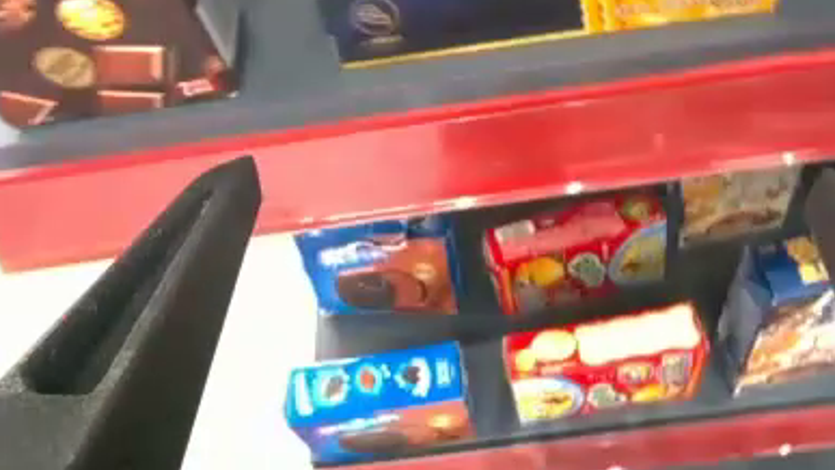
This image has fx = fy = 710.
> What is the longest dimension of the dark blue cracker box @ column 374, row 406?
roughly 5.4 inches
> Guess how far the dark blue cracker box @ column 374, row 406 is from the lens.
roughly 20.4 inches
